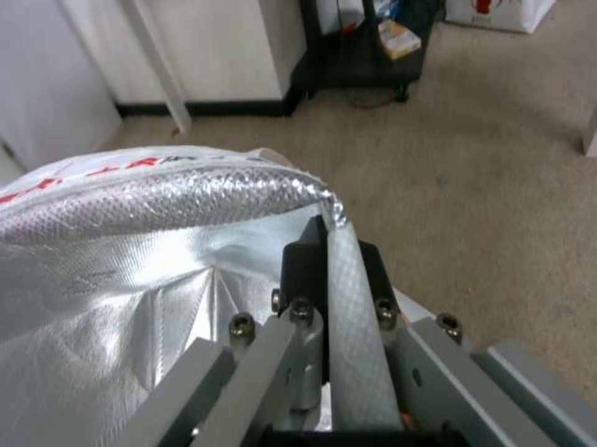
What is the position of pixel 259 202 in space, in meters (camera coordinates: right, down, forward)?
(-0.017, -0.007, 0.126)

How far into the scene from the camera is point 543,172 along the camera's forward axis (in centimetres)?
63.5

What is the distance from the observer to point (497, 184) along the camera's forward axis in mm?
651

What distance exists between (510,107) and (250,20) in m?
0.73

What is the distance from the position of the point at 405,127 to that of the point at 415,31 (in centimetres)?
29.9

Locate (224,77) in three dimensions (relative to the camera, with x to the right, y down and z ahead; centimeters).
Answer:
(-26.5, -38.9, 105.2)

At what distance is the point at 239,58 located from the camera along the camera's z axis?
0.98 m

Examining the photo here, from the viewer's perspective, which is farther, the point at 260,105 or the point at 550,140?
the point at 260,105

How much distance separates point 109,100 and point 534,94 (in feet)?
5.22

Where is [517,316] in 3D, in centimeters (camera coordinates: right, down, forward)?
(35.2, 11.1, 48.6)

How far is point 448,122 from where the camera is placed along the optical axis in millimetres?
802

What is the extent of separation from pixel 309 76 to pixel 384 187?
43.3 cm

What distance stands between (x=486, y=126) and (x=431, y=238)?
0.32 m

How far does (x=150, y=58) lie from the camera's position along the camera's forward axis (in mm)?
1020

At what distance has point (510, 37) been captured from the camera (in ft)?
3.09

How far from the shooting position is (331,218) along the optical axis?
0.13m

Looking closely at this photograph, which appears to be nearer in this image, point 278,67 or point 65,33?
point 278,67

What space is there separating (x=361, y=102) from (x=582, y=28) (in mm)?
647

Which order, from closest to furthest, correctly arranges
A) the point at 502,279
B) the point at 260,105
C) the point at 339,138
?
1. the point at 502,279
2. the point at 339,138
3. the point at 260,105

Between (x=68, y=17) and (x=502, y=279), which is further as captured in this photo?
(x=68, y=17)

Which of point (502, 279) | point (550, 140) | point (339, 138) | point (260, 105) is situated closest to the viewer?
point (502, 279)

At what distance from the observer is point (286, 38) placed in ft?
3.22

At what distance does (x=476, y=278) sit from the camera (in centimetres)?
54.3
